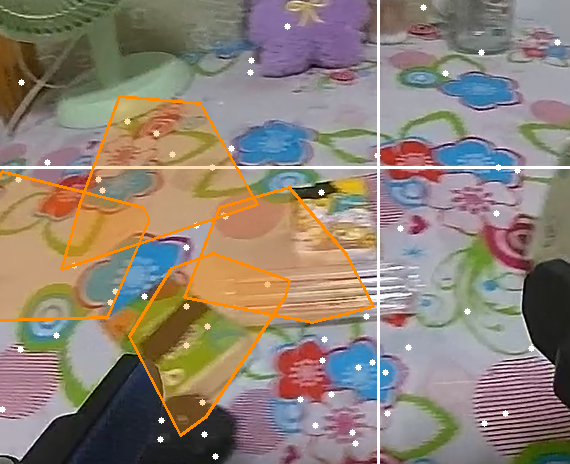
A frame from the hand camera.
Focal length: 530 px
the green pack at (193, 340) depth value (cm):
27
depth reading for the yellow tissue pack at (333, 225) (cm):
32
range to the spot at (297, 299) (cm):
28
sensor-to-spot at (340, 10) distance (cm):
54
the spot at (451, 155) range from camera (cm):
41
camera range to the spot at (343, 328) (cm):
29
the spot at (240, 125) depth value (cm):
49
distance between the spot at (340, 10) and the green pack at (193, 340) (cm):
42
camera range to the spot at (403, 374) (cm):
26
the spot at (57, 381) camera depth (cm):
29
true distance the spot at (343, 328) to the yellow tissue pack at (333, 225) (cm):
7
